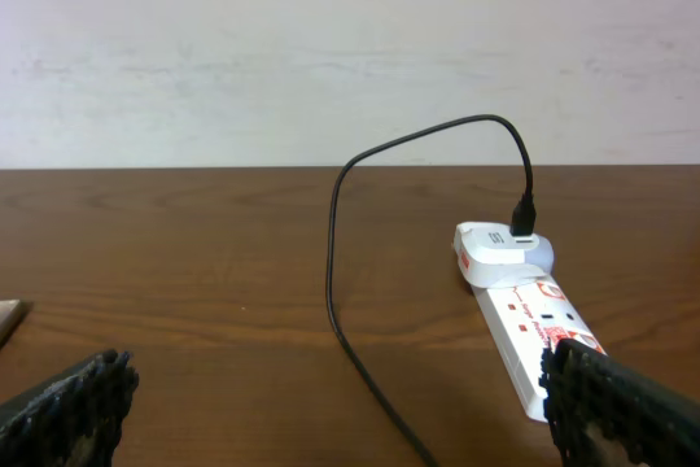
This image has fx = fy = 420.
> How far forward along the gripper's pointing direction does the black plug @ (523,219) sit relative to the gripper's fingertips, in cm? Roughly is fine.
24 centimeters
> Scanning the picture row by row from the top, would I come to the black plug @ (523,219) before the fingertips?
Yes
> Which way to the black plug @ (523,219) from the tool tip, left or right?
Right
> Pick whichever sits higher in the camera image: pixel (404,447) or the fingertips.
The fingertips
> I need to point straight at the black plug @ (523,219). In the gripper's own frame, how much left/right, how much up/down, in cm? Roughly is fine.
16 centimeters right, 6 centimeters down
